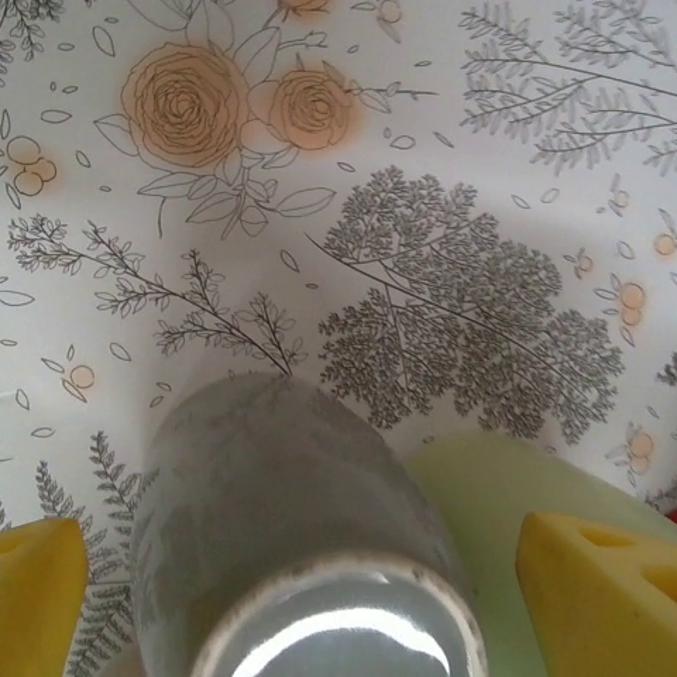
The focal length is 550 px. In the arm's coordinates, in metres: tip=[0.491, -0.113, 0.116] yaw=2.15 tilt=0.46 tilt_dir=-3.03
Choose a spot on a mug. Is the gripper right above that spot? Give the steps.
Mug: at (294, 556)
Spot straight below the gripper: (301, 540)
Offset right in the picture ~ -0.002 m
Offset up in the picture ~ 0.000 m
Picture right, in the arm's axes = (cos(yaw), sin(yaw)) = (cos(2.15), sin(2.15)) = (-0.547, 0.837)
Picture up, in the arm's axes = (-sin(yaw), cos(yaw)) = (-0.837, -0.547)
Move = offset right * picture right + offset up * picture up = -0.002 * (-0.547, 0.837) + 0.000 * (-0.837, -0.547) = (0.001, -0.002) m
New position = tip + move = (0.491, -0.113) + (0.001, -0.002) = (0.492, -0.115) m
Distance to move = sqrt(0.001**2 + (-0.002)**2) = 0.002 m
Lined up (within 0.02 m)? 0.002 < 0.02, so yes
